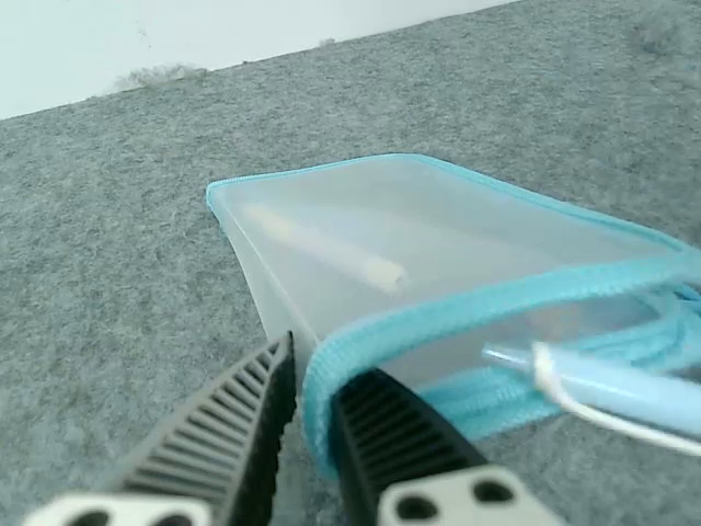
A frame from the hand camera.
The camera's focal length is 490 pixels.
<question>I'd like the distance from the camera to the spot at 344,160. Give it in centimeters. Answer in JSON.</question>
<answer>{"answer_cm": 32.3}</answer>
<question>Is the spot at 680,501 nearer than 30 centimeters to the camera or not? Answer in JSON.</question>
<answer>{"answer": true}</answer>
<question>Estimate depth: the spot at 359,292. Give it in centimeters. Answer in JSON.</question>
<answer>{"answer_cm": 20.9}</answer>
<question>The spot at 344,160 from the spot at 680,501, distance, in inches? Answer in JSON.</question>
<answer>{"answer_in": 9.6}</answer>
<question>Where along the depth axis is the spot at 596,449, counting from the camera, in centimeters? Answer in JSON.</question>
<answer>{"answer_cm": 17.9}</answer>
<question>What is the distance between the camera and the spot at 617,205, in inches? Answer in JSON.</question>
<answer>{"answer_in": 9.8}</answer>
